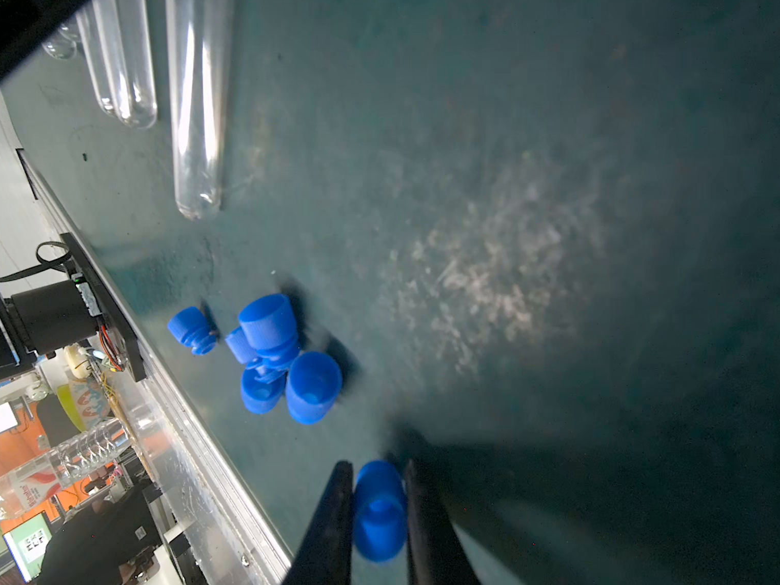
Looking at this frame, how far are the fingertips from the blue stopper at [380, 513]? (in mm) The straight-line distance between the gripper tips and the blue stopper at [380, 513] is 12 mm.
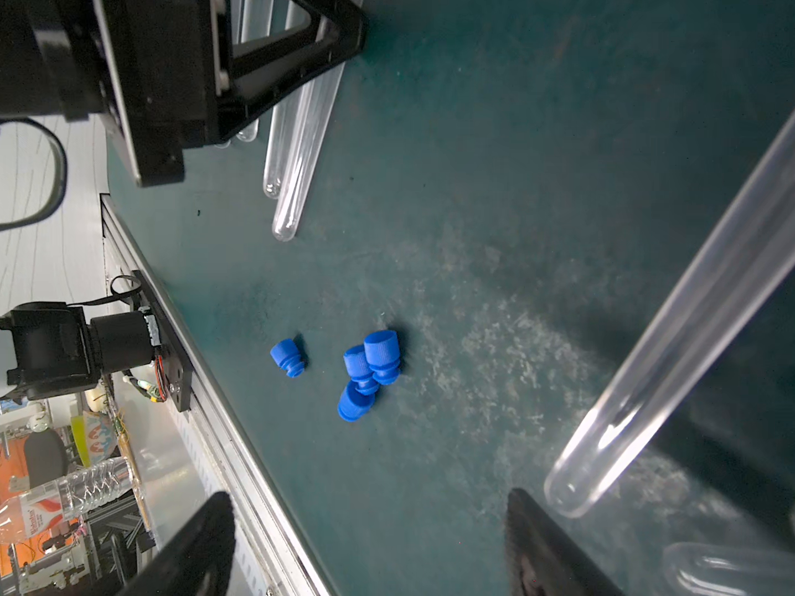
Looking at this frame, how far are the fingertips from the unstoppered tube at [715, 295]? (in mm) The straight-line distance between the gripper tips and the unstoppered tube at [715, 295] is 103 mm.
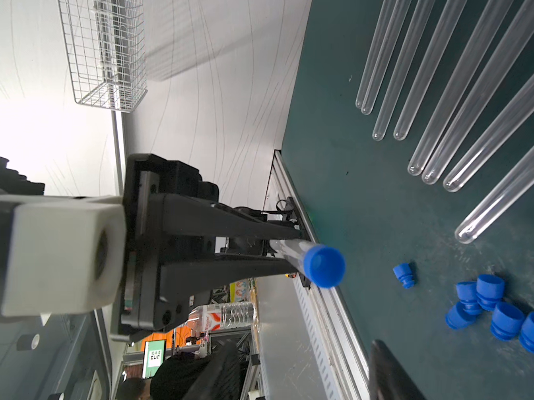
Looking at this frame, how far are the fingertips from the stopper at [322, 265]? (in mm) The straight-line distance between the gripper tips and the stopper at [322, 265] is 31 mm.
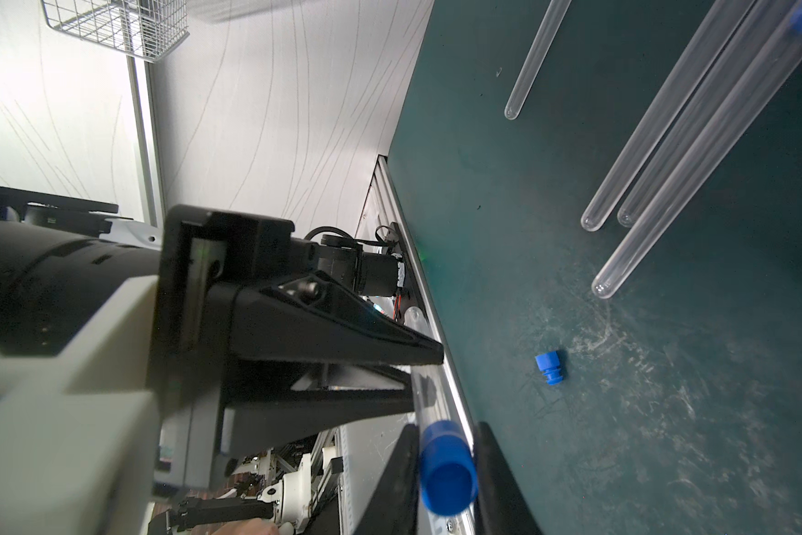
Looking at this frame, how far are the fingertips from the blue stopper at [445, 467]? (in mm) The straight-line distance between the gripper tips and the blue stopper at [445, 467] is 21 mm.
